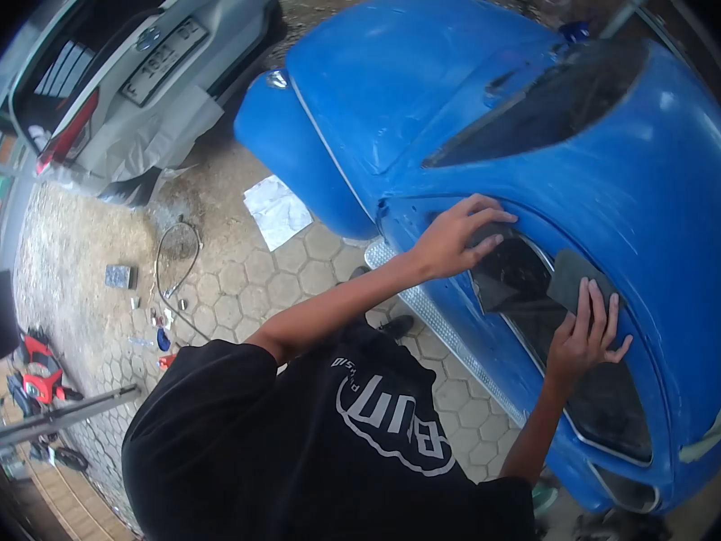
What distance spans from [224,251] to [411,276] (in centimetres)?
151.9

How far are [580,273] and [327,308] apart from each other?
1.083ft

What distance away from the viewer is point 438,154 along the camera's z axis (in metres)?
0.554

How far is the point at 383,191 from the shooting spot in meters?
0.678

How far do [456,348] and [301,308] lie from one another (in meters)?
1.057

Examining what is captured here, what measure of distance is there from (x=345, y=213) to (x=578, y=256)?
32.21 inches

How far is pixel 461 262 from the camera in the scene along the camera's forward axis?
1.066 ft

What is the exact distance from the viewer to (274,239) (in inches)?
60.61

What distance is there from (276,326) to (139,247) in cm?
202.4

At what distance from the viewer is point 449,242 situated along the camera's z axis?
31.9cm

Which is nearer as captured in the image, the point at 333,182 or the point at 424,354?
the point at 333,182

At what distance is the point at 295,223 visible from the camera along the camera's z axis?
1519mm

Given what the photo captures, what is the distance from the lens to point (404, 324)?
1410 mm

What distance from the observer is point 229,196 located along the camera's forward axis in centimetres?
159.4

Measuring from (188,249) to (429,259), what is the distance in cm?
179.9

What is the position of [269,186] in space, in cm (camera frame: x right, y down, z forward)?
(-54.5, -50.9, 155.5)

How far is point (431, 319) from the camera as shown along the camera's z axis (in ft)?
4.002

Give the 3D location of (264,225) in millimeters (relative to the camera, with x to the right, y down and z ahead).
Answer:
(-568, -271, 1552)

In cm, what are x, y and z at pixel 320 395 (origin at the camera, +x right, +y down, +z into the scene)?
(-4.0, 12.3, 25.2)
